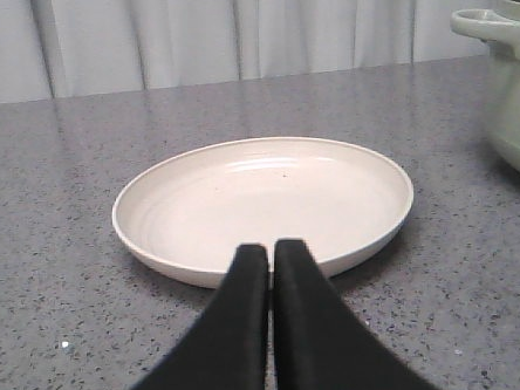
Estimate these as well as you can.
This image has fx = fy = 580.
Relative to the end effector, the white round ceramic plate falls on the right.
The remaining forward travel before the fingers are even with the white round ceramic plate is two hundred sixty-seven millimetres.
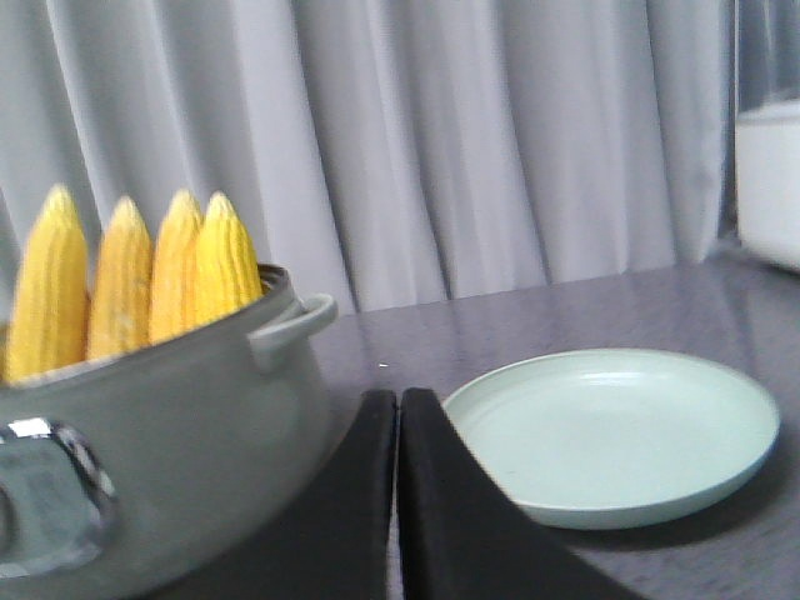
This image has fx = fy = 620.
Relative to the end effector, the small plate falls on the right.
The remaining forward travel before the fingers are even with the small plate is two hundred twenty-nine millimetres.
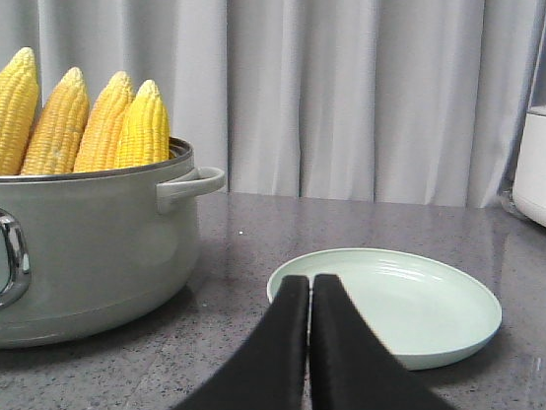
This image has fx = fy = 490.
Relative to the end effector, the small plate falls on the right.
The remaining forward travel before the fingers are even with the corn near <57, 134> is three hundred sixty millimetres.
